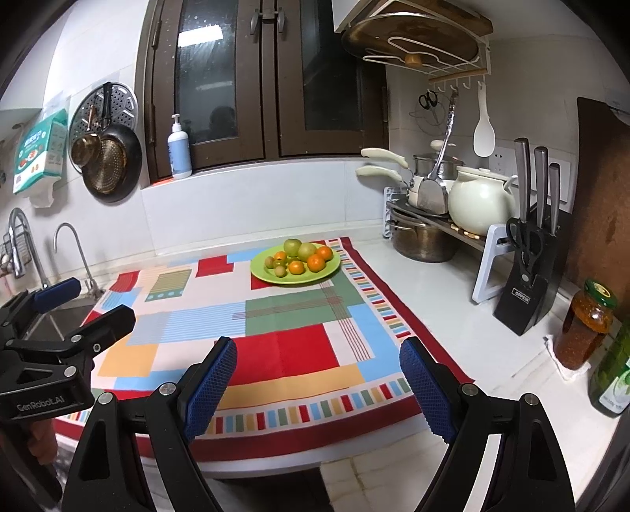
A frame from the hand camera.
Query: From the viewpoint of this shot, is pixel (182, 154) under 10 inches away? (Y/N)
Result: N
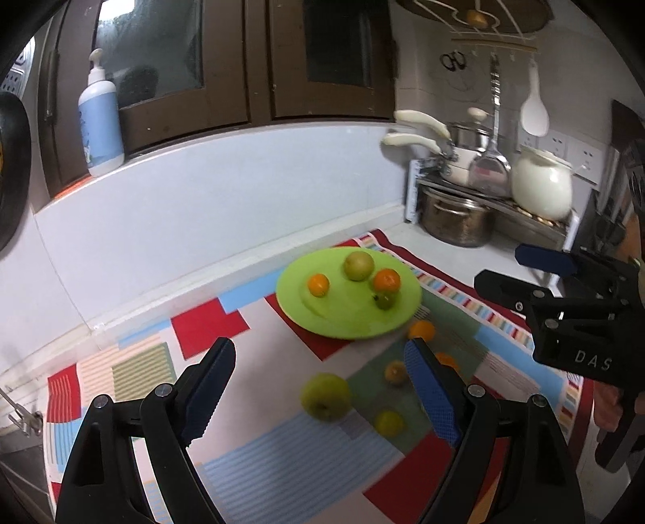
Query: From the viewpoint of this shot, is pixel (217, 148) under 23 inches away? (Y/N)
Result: Y
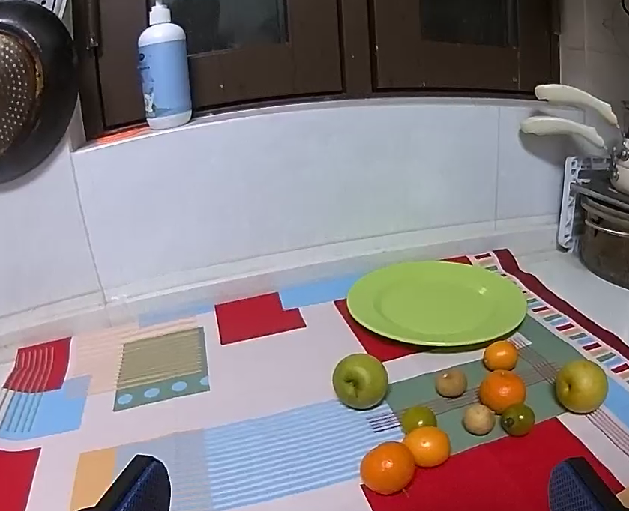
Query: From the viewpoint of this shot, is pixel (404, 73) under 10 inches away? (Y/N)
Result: N
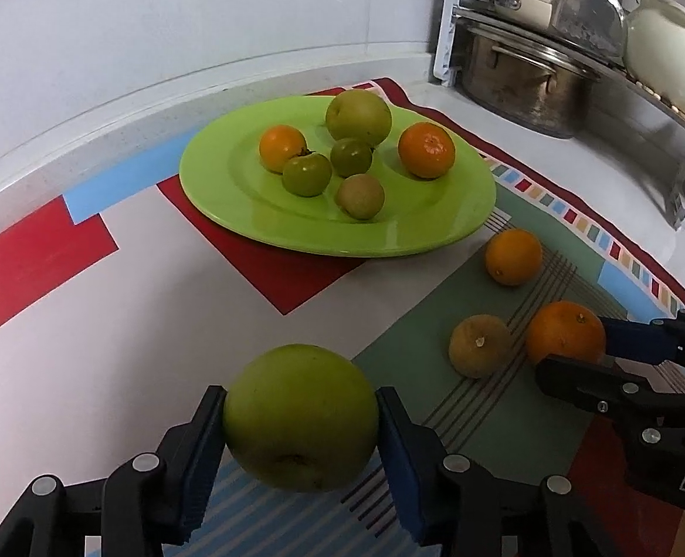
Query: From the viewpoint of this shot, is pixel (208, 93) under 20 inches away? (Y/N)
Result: Y
